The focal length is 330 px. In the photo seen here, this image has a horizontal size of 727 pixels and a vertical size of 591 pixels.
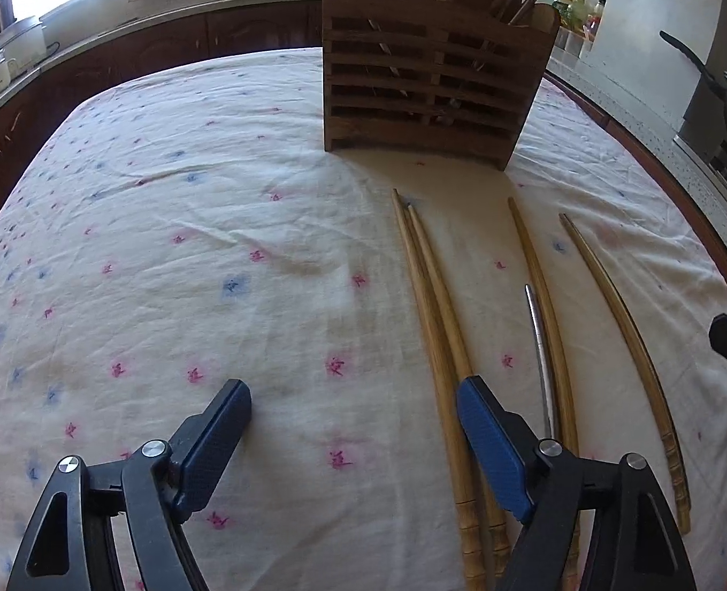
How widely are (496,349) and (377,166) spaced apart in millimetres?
138

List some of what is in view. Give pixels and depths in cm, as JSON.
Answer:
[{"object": "white floral cloth", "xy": [153, 266], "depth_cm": 14.4}, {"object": "slatted wooden utensil holder", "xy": [431, 84], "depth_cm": 17.6}]

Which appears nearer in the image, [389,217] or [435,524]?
[435,524]

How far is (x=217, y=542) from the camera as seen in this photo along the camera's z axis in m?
0.083

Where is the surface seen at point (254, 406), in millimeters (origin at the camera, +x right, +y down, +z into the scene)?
(-41, 42, 114)

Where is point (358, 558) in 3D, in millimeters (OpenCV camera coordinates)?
(-1, 90, 87)

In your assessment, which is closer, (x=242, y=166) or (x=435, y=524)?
(x=435, y=524)

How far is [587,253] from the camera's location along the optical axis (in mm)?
183

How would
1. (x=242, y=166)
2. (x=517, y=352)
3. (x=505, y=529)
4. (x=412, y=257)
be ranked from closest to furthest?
(x=505, y=529) → (x=517, y=352) → (x=412, y=257) → (x=242, y=166)

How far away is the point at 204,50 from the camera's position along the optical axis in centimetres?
81.5

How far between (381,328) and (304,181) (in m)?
0.107

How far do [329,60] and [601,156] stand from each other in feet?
1.078

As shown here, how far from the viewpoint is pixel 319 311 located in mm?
141

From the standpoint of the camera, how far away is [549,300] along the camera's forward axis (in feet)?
0.513

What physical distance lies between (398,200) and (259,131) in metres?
0.128

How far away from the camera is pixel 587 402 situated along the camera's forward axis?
0.414 feet

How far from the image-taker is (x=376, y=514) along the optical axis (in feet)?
0.318

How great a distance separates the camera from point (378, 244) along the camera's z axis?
16.6 centimetres
